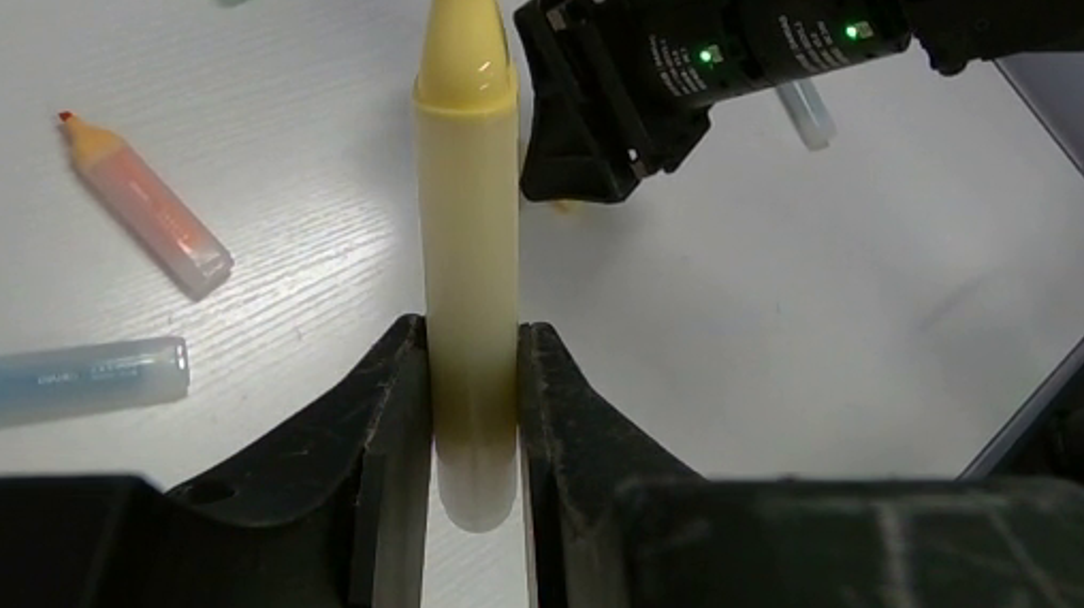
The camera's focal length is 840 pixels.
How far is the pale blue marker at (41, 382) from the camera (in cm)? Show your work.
Real size ~ 2.1 cm
Edges: (38, 353), (44, 408)
Size in pixels = sqrt((44 - 38)**2 + (408 - 353)**2) = 55 px
Distance from the camera = focal length * real size / size in pixels = 840 * 2.1 / 55 = 32.1 cm
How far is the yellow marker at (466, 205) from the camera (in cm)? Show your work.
Real size ~ 1.3 cm
Edges: (421, 205), (517, 205)
Size in pixels = 517 - 421 = 96 px
Distance from the camera = focal length * real size / size in pixels = 840 * 1.3 / 96 = 11.4 cm
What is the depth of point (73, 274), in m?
0.349
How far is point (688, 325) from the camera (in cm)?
45.9
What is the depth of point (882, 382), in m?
0.498
